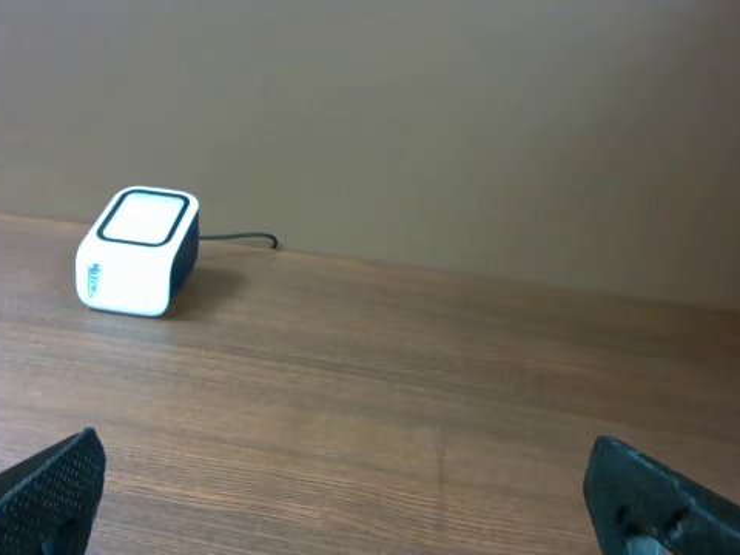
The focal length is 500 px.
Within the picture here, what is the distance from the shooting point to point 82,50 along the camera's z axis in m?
0.533

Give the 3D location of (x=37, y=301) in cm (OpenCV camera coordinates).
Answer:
(-31.6, 2.3, 45.7)

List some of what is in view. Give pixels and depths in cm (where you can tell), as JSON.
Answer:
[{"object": "thin cable", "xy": [242, 235]}, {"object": "scanner", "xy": [137, 250], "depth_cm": 44.5}]

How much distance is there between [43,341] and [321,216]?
32.3cm

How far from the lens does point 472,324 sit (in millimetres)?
525

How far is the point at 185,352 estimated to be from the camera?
0.421m

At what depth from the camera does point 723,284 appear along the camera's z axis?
0.624 meters

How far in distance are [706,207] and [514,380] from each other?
0.336m

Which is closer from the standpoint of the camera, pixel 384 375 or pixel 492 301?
pixel 384 375

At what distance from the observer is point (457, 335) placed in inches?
19.78

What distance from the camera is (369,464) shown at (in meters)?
0.339

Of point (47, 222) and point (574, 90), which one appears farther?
point (47, 222)

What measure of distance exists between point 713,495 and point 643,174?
1.901 feet

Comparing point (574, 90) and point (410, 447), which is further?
point (574, 90)

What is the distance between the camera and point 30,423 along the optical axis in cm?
32.7

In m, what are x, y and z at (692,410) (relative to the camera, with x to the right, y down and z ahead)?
(0.278, 0.115, 0.442)

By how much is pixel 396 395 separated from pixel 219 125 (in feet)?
1.204

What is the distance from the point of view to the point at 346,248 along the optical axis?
2.057 ft
